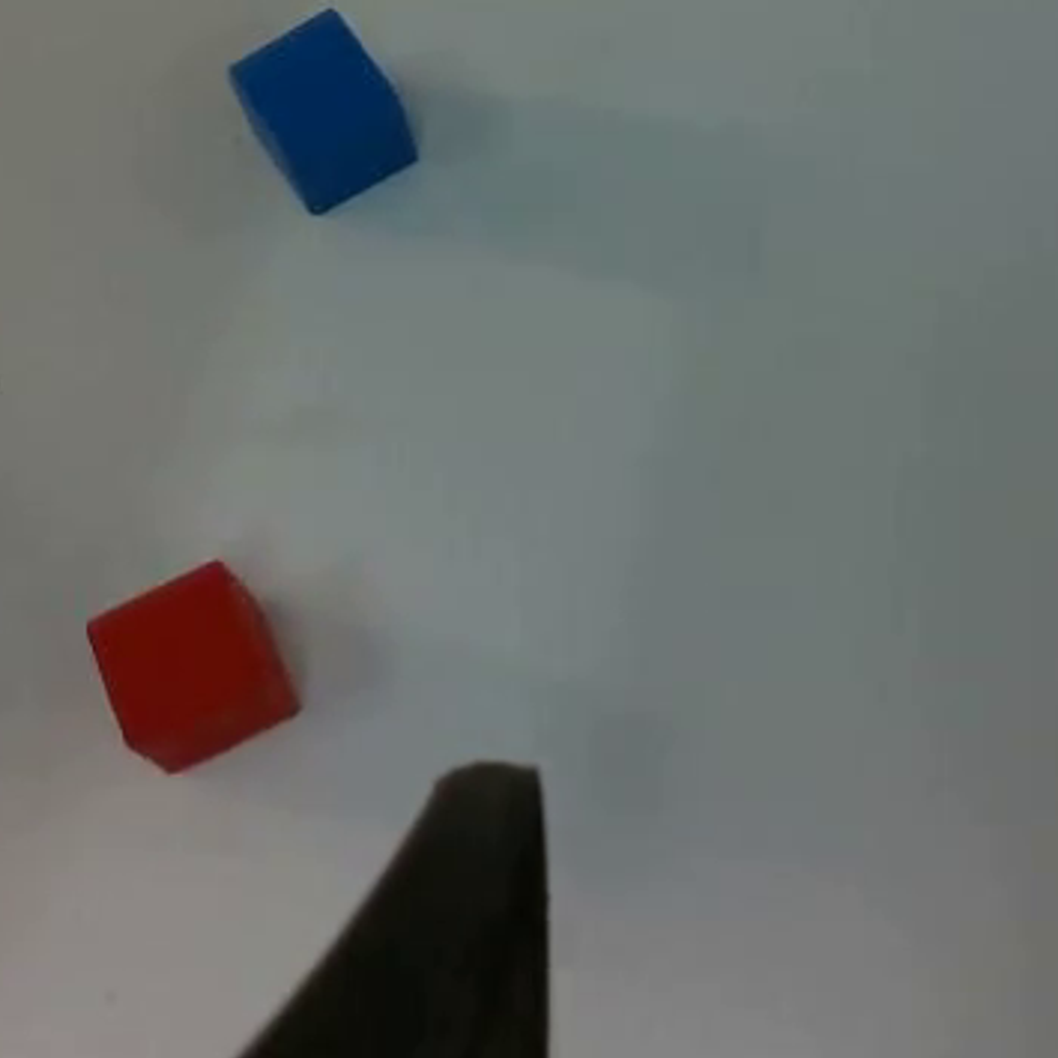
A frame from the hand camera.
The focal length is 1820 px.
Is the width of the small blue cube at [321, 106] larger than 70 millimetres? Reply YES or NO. NO
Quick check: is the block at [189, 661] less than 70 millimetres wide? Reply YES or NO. YES
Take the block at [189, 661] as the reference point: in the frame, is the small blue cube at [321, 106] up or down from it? up
